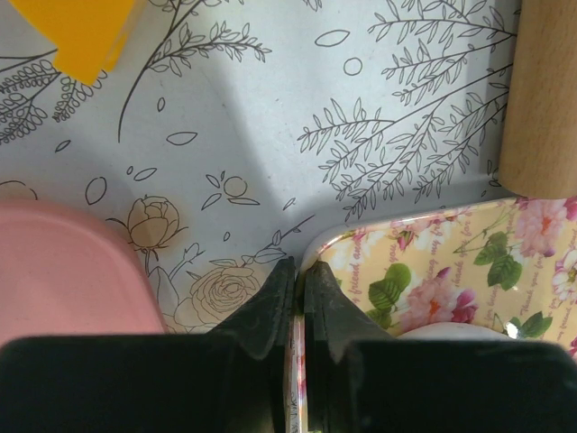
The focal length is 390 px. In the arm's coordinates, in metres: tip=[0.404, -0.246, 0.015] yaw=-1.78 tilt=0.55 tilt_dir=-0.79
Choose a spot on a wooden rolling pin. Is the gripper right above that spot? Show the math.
Wooden rolling pin: at (571, 33)
Spot straight below the gripper: (302, 267)
Gap right in the image ≈ 0.079 m
Gap up in the image ≈ 0.082 m
Image right, in the arm's axes = (cos(yaw), sin(yaw)) = (cos(-1.78), sin(-1.78)) = (-0.208, -0.978)
Image up, in the arm's axes = (-sin(yaw), cos(yaw)) = (0.978, -0.208)
Move = gap right × image right + gap up × image up = 0.079 × (-0.208, -0.978) + 0.082 × (0.978, -0.208) = (0.064, -0.094) m
Target = tip + move = (0.404, -0.246) + (0.064, -0.094) = (0.468, -0.340) m
Distance to move = √(0.064² + (-0.094)²) = 0.114 m
Lined up (within 0.02 m)? 0.114 ≥ 0.02, so no
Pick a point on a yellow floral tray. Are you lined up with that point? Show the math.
Yellow floral tray: at (547, 270)
Spot straight below the gripper: (302, 267)
Gap right in the image ≈ 0.130 m
Gap up in the image ≈ -0.025 m
Image right, in the arm's axes = (cos(yaw), sin(yaw)) = (cos(-1.78), sin(-1.78)) = (-0.208, -0.978)
Image up, in the arm's axes = (-sin(yaw), cos(yaw)) = (0.978, -0.208)
Move = gap right × image right + gap up × image up = 0.130 × (-0.208, -0.978) + (-0.025) × (0.978, -0.208) = (-0.051, -0.122) m
Target = tip + move = (0.404, -0.246) + (-0.051, -0.122) = (0.353, -0.368) m
Distance to move = √((-0.051)² + (-0.122)²) = 0.132 m
Lined up (within 0.02 m)? 0.132 ≥ 0.02, so no
